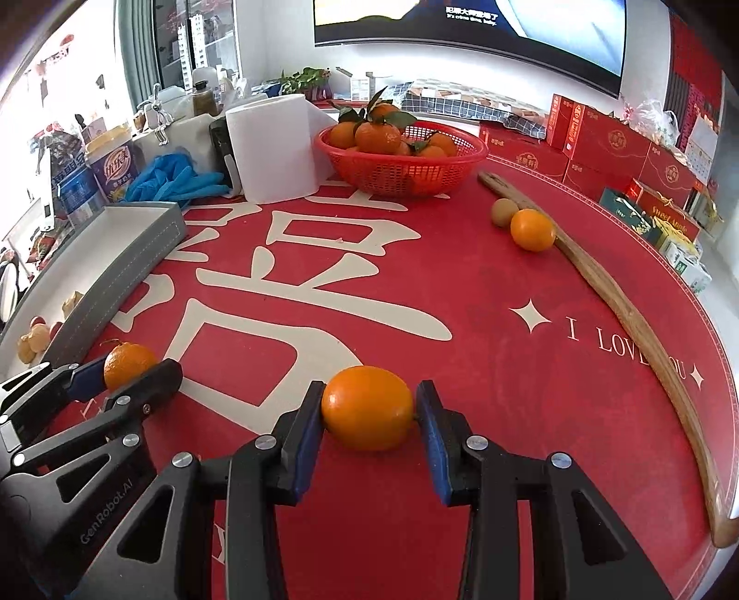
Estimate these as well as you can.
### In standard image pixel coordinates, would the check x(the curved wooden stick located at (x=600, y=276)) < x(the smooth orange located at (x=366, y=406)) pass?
no

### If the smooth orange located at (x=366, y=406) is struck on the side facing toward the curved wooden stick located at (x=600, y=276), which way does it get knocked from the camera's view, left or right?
left

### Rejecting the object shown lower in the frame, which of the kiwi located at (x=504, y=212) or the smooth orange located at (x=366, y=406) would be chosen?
the kiwi

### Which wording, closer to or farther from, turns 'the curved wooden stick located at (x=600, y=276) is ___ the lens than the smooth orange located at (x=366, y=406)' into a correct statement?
farther from

